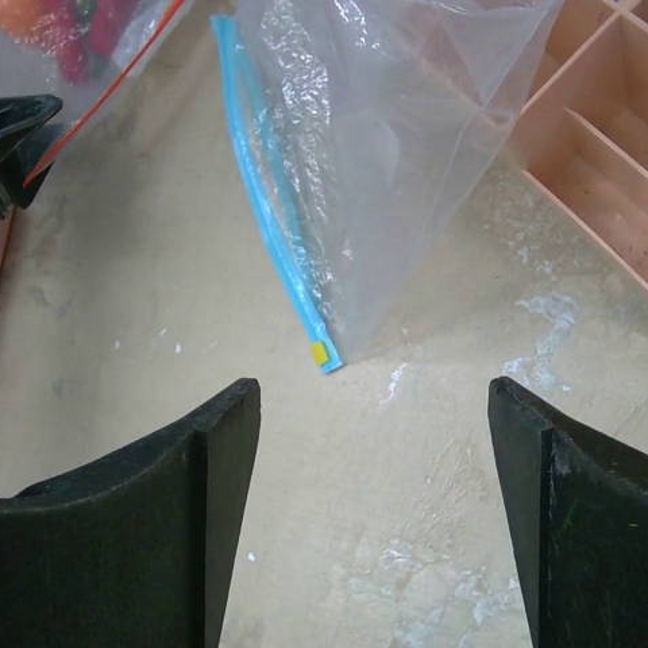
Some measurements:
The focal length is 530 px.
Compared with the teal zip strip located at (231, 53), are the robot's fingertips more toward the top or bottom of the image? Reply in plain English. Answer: The robot's fingertips are closer to the bottom edge than the teal zip strip located at (231, 53).
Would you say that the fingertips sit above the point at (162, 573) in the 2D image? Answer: Yes.
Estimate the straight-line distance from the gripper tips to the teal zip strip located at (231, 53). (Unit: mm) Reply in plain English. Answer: Looks like 319 mm.
